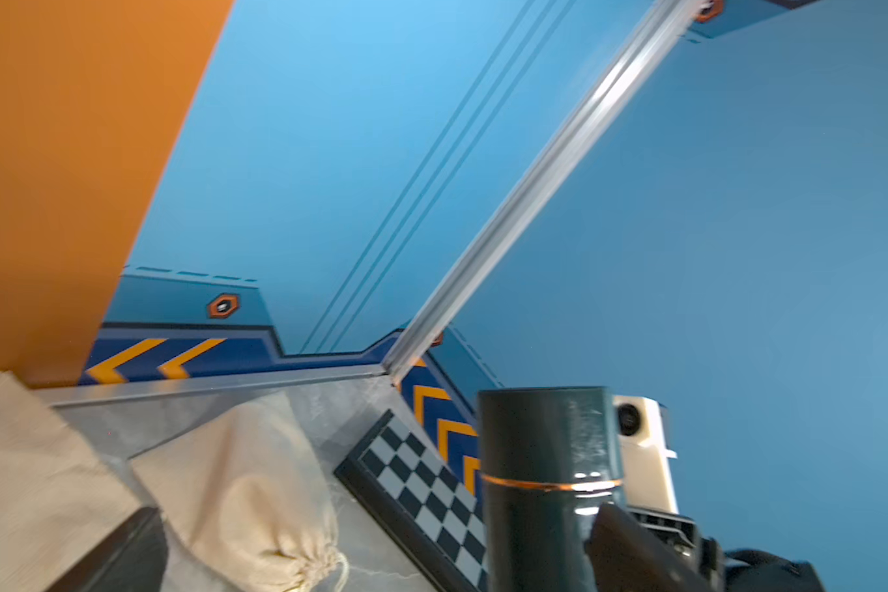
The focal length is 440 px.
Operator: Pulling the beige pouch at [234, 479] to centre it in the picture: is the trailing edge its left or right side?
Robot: left
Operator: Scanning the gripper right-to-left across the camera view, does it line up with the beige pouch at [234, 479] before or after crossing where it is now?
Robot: after
